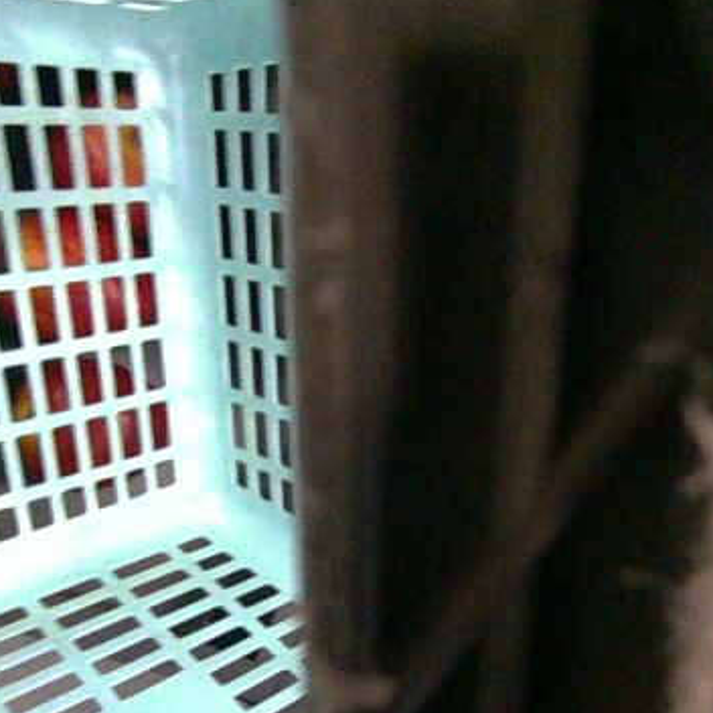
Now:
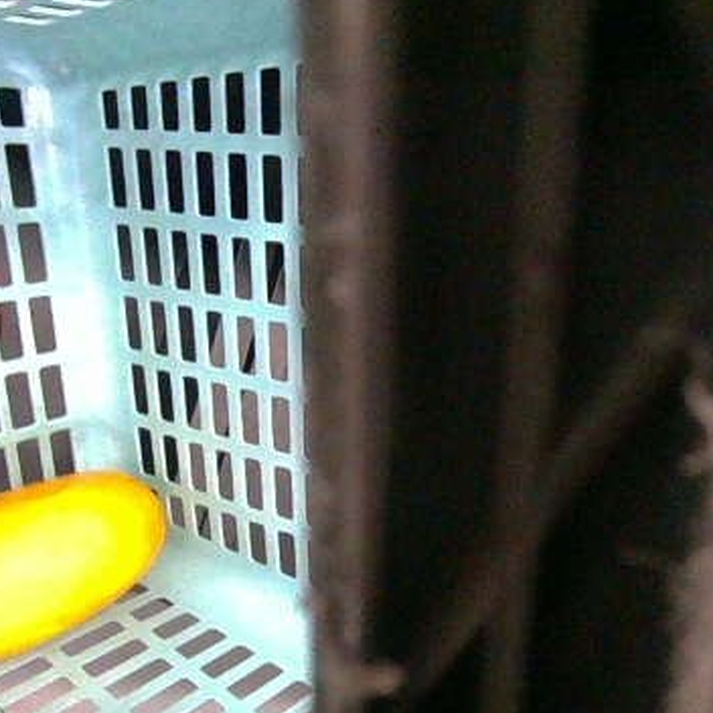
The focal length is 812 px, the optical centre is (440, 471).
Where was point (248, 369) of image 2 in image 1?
hidden
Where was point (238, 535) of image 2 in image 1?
hidden
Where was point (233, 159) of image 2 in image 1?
hidden
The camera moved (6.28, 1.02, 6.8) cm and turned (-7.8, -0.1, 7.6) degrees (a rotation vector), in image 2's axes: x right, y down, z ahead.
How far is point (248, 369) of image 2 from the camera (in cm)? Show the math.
Match in image 1: hidden, so can't triangulate
Depth ≈ 31.0 cm
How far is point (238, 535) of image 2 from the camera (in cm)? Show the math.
Match in image 1: hidden, so can't triangulate
Depth ≈ 32.7 cm
